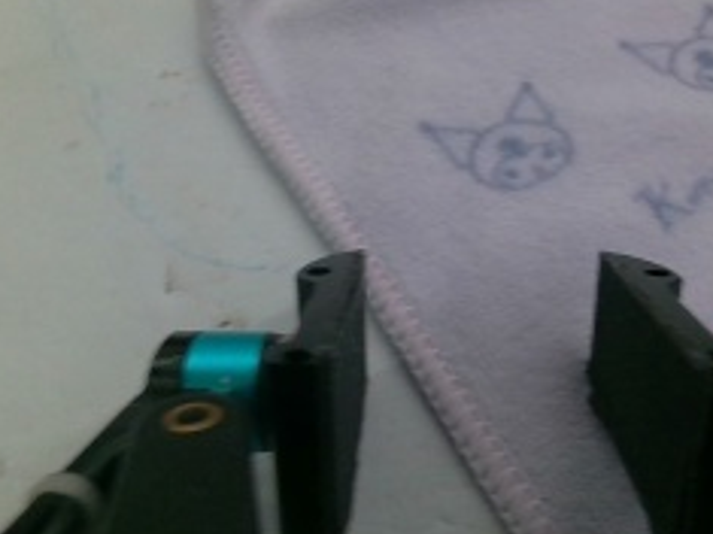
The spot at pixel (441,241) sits one hundred twenty-four millimetres from the camera.
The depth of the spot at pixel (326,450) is seventy-two millimetres.
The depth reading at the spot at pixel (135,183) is one hundred thirty-six millimetres.
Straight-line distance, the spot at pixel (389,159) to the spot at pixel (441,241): twenty-three millimetres.
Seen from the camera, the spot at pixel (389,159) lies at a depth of one hundred thirty-five millimetres.
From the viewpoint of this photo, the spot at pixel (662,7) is one hundred fifty-five millimetres away.
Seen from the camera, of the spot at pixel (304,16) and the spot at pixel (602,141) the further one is the spot at pixel (304,16).
